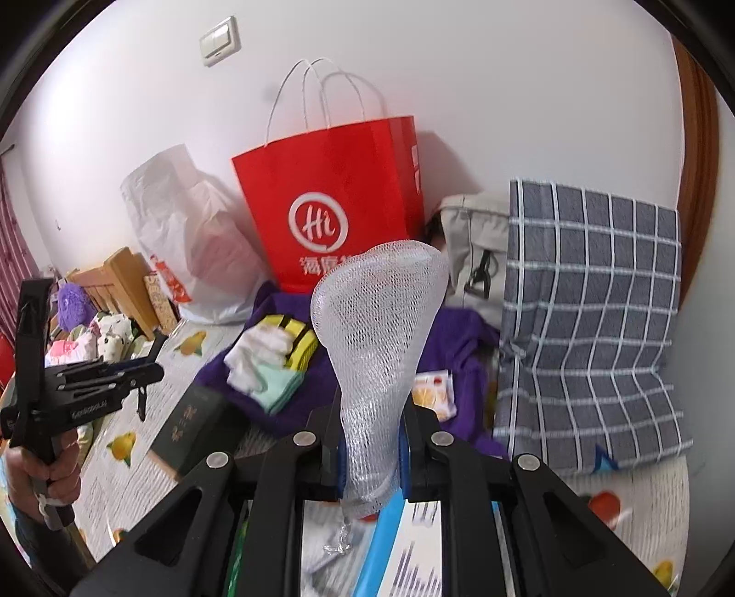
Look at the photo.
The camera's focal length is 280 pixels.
Tell me the distance from the camera to the point at <176, 390>. (Unit: inches) Digits only.
14.8
In this image, which is closer: the point at <207, 378> or the point at <583, 256>?
point at <583, 256>
i need the depth for the point at <491, 369>
(Unit: inches) Digits only.
12.9
how far away is the point at <589, 430> from the camera in this shot
(Unit: inches) Digits only.
8.2
Depth estimate for the point at <300, 340>, please. (Unit: inches) Digits only.
14.8
What's the straight distance from the point at <589, 430> over to the point at <190, 162> (inches)? Digits only.
24.3
Camera-to-point at <190, 162> range (inches)? Digits only.
12.5
How far do you reckon the point at <491, 369> is from the point at <176, 390> (inches)? Digits only.
18.9
